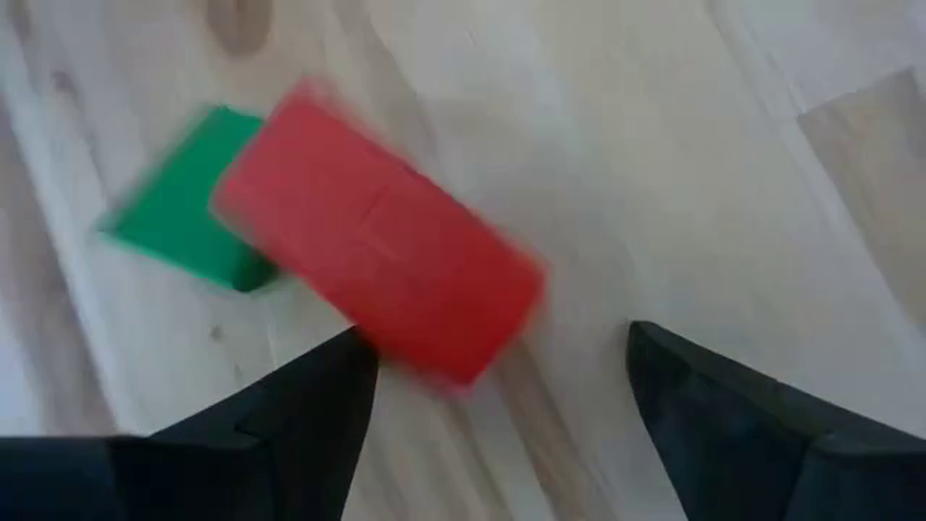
Prompt: Counting sideways only, which of the red block seen at (349, 217) or the green block seen at (165, 223) sits farther from the right side of the frame?
a: the red block b: the green block
Response: b

Prompt: If this image were rotated 180 degrees, on which side of the red block seen at (349, 217) would the green block seen at (165, 223) be, right or left?
a: left b: right
Response: b

